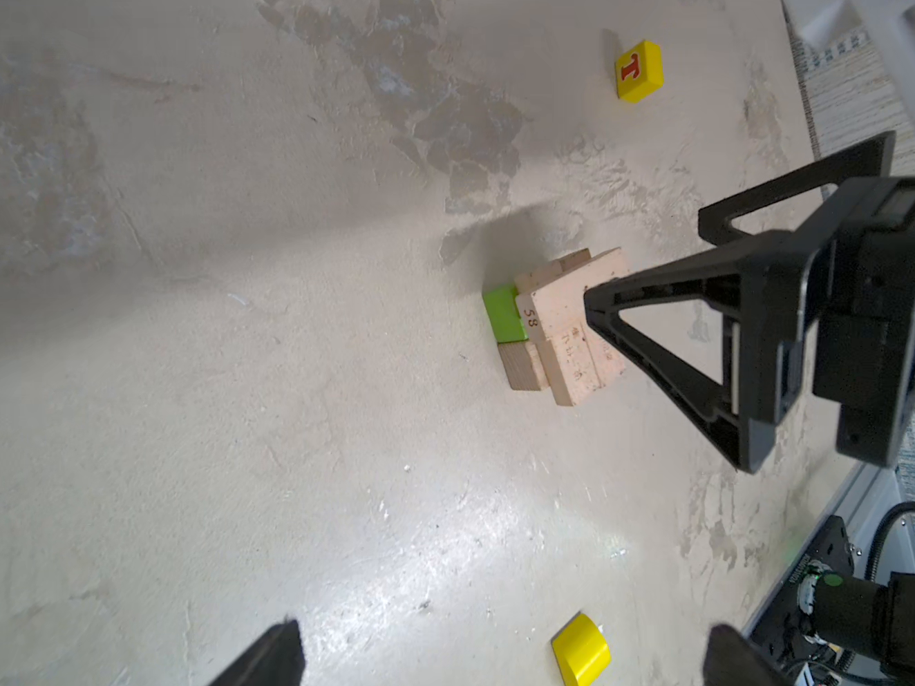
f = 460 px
Operator: If a divider is placed between the lime-green brick at <500, 300> and the yellow block at <638, 70>, on which side of it in the image does the lime-green brick at <500, 300> end up, left or right?
Robot: left
Operator: To get the yellow block at <638, 70> more centred, should the arm rotate the camera a bit right?
Robot: yes
Operator: If you convert top-origin pixel y to y-up coordinates using y' = height - y, which has the larger y', the yellow block at <638, 70> or the lime-green brick at <500, 300>?
Robot: the yellow block
